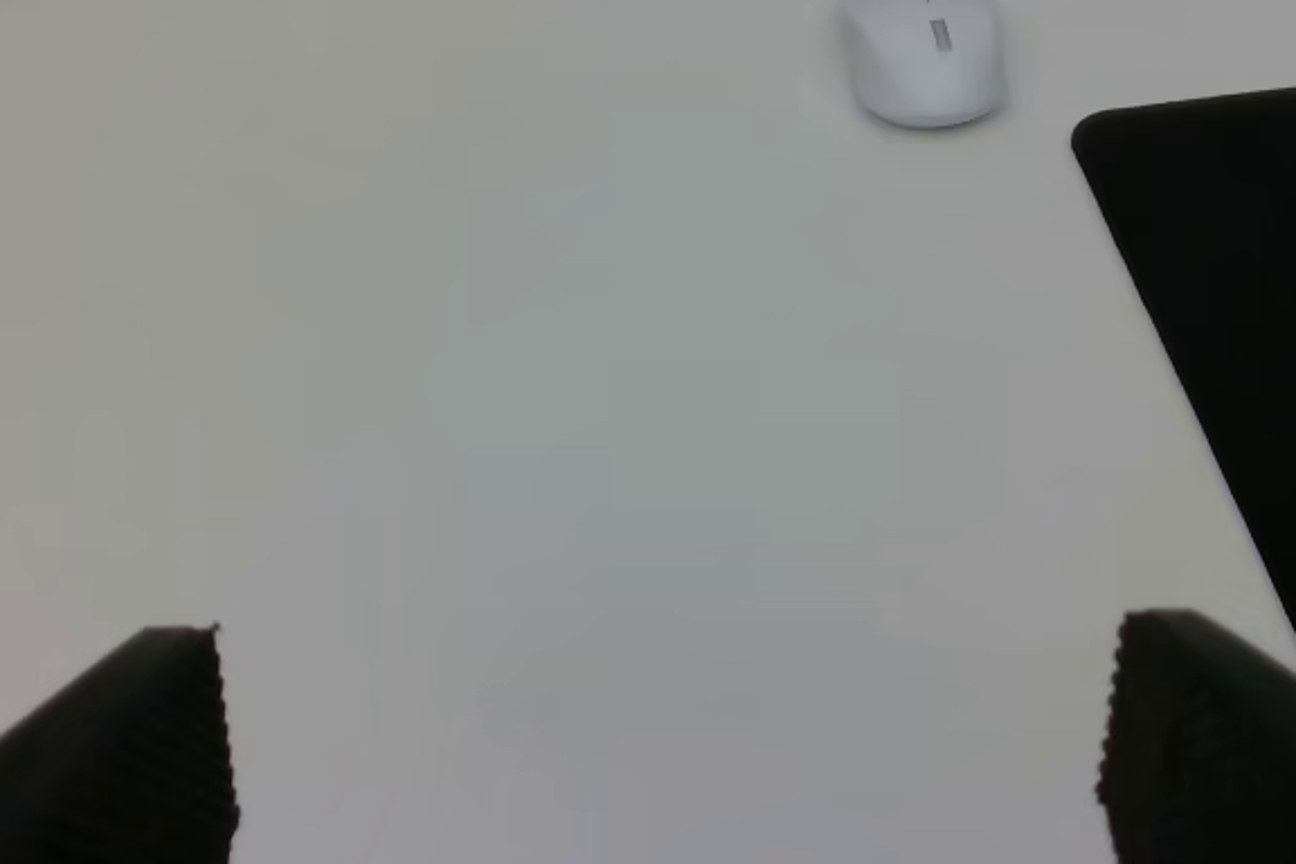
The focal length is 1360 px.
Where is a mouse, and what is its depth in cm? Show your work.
Position in the image: (923, 25)
Endpoints: (851, 56), (1003, 34)
Size in the image = sqrt((1003 - 851)^2 + (56 - 34)^2) = 154 px
Real size ≈ 6.1 cm
Depth = focal length * real size / size in the image = 1360 * 6.1 / 154 = 53.9 cm
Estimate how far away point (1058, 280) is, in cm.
48.0
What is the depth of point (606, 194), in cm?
51.8
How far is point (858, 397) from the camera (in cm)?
45.1
